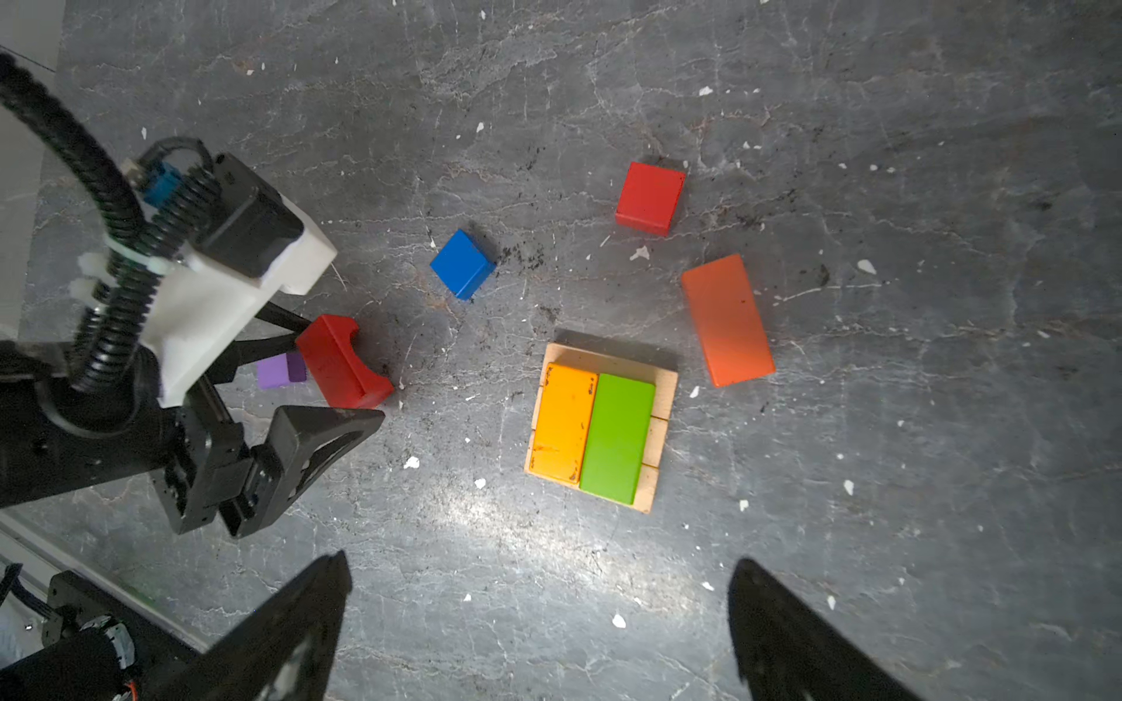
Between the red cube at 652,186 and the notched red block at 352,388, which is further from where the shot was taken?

The notched red block.

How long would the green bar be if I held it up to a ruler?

6.0 centimetres.

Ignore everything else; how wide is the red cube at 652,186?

3.0 centimetres.

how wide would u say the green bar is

2.9 centimetres.

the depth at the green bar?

20.4 centimetres.

